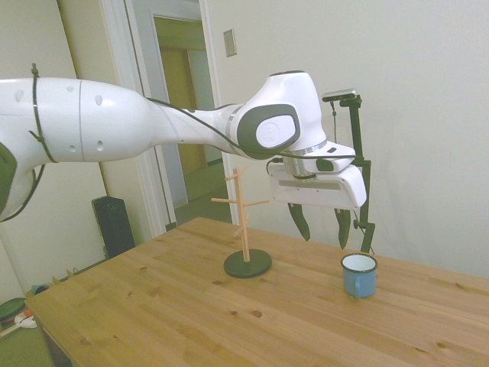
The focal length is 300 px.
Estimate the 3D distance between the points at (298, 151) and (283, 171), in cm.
8.4
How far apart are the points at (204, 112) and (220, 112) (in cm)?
3.0
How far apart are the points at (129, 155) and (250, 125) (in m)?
0.182
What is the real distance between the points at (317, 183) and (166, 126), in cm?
28.9
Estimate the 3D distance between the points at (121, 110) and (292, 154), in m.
0.288
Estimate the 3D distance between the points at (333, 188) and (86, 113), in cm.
40.2
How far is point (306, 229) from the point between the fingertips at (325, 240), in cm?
4.5
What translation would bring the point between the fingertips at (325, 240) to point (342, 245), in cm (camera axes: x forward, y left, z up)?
-4.0, -2.2, -0.3
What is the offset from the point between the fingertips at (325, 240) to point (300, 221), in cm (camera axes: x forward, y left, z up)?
1.0, 5.1, 3.9
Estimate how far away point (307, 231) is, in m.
0.654
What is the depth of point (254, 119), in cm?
46.0
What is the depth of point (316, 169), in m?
0.525
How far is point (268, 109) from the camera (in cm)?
46.6
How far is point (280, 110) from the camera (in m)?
0.469
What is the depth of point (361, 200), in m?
0.518
